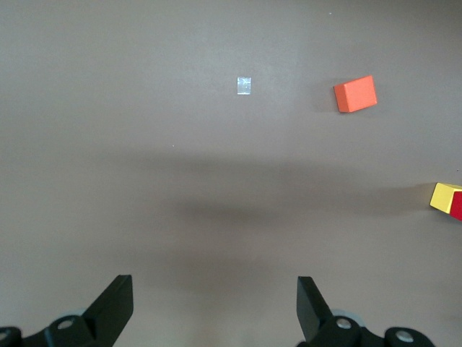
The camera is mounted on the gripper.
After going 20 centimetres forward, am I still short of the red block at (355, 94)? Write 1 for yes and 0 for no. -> 1
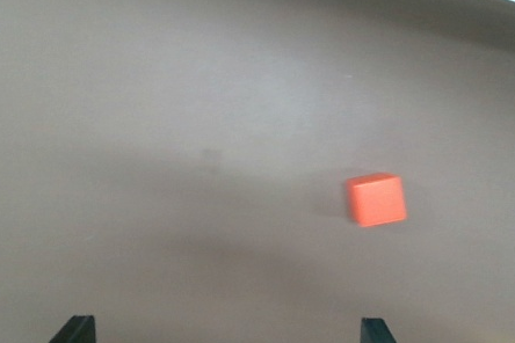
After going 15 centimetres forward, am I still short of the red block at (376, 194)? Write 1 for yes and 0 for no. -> 1
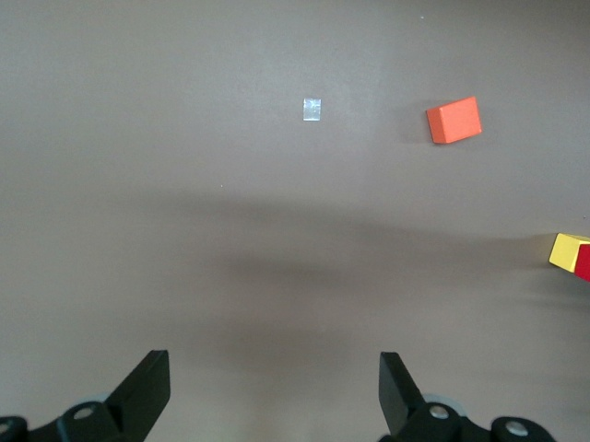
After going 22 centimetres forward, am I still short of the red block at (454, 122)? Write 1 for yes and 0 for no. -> 1
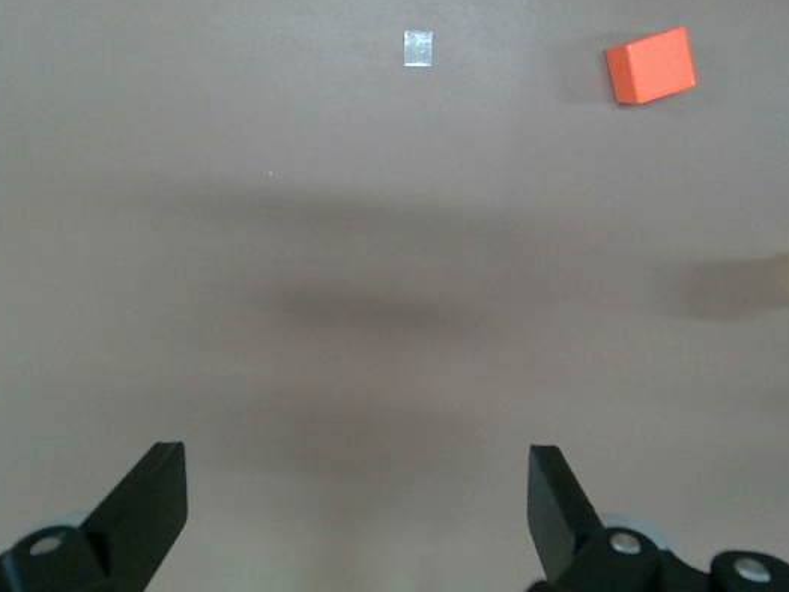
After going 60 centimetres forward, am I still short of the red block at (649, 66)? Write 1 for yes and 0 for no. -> 0
